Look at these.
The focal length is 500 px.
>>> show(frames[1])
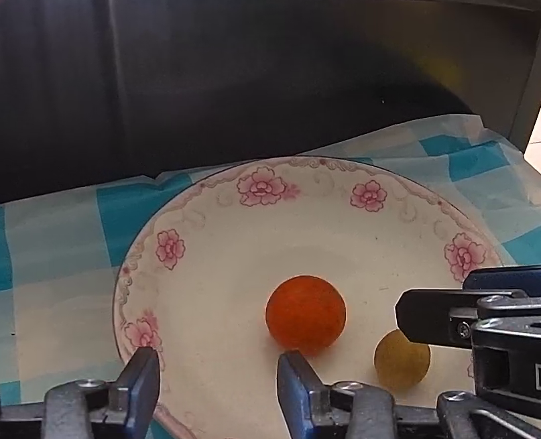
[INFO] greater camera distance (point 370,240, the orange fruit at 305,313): Point 370,240
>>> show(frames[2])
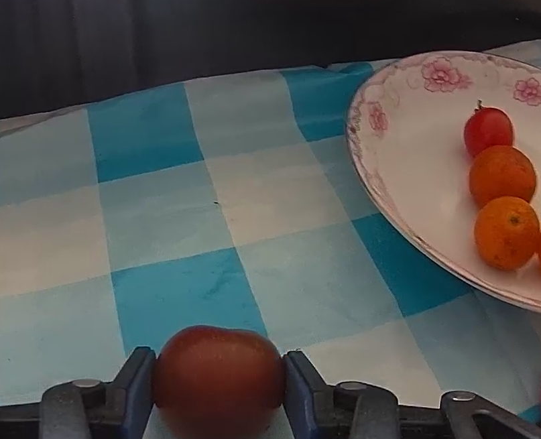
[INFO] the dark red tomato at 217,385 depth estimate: 5 in
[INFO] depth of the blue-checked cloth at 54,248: 8 in
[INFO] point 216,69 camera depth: 11 in
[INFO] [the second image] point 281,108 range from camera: 11 in
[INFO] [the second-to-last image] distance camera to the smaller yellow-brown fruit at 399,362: 8 in
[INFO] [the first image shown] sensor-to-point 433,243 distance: 10 in
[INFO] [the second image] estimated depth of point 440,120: 10 in
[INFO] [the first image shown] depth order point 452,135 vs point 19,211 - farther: Point 452,135
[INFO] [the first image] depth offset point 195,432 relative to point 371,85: -6 in
